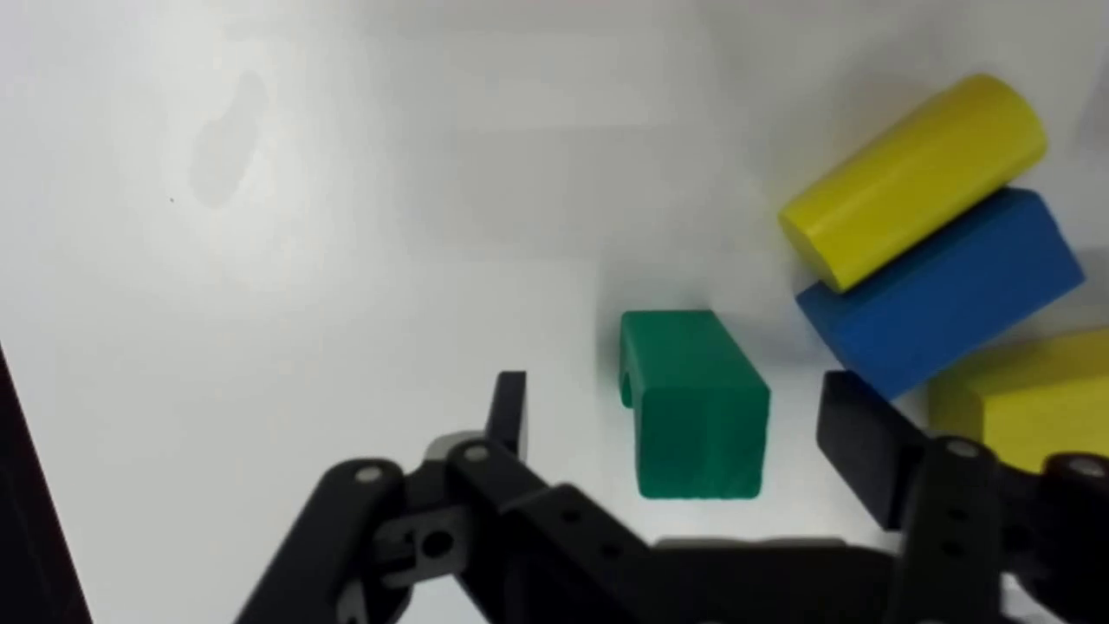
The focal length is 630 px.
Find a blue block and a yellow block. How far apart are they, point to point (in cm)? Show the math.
Blue block: pixel (991, 267), depth: about 16.3 cm
Yellow block: pixel (968, 139), depth: about 15.8 cm
Offset in the image plane: about 3.3 cm
Depth offset = 16.3 - 15.8 = 0.5 cm
Straight-line distance = sqrt(offset in the image plane^2 + depth offset^2) = sqrt(3.3^2 + 0.5^2) = 3.3 cm
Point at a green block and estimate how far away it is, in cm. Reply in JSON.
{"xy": [695, 393], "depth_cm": 14.5}
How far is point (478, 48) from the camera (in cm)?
17.8
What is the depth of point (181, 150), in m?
0.188
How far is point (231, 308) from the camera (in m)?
0.203
